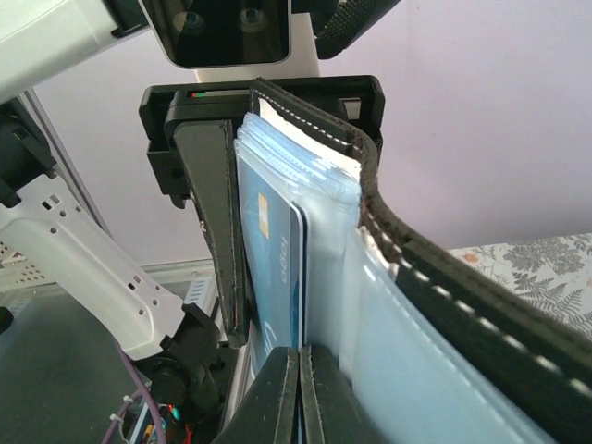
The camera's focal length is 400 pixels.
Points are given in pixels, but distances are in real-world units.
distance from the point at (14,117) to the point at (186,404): 33.5 centimetres
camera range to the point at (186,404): 44.5 centimetres
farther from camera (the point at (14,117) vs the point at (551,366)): the point at (14,117)
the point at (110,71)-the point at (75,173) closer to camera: the point at (110,71)
